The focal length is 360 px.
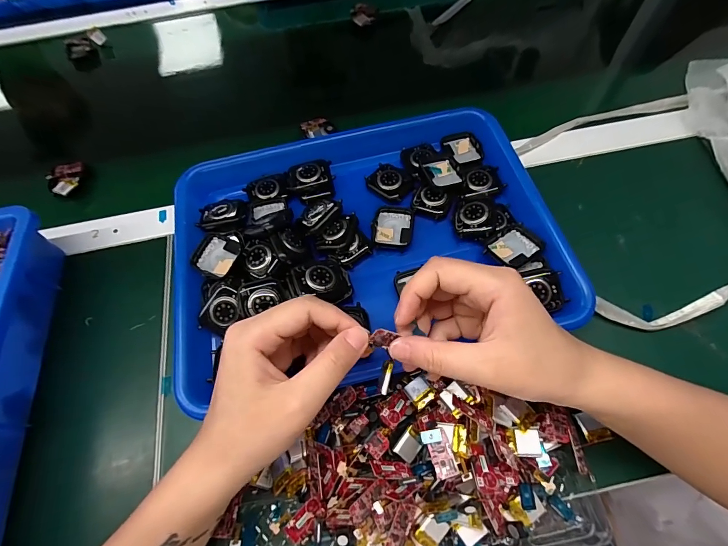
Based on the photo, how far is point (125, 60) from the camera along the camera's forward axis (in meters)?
1.345

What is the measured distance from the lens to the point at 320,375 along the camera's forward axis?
18.4 centimetres

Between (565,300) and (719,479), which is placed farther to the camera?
(565,300)

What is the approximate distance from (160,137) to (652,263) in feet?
5.687

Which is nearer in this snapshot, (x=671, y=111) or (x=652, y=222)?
(x=652, y=222)

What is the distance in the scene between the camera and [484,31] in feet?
2.528

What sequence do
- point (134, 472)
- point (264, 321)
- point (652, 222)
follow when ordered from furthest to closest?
point (652, 222) > point (134, 472) > point (264, 321)

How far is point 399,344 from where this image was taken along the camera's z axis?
21.2 centimetres

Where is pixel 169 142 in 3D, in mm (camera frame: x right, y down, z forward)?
(-847, -566, 1552)

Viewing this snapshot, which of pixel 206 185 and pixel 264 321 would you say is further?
pixel 206 185

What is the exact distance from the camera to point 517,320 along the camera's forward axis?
0.649ft

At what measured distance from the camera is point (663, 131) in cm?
40.1

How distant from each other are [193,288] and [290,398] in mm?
172

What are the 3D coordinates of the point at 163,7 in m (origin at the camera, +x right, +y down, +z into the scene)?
(-0.330, -0.438, 0.588)

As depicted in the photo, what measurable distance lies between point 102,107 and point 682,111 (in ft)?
5.358

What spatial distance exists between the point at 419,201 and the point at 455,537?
0.268 meters

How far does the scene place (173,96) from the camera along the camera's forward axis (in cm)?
150.1

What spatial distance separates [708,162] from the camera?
37.2cm

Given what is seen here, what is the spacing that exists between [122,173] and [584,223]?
1.584 metres

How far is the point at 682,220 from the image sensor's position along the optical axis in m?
0.346

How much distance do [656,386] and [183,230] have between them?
367 millimetres

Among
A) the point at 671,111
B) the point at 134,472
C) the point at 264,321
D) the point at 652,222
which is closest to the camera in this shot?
the point at 264,321

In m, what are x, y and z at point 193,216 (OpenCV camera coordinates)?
(-0.162, -0.054, 0.340)
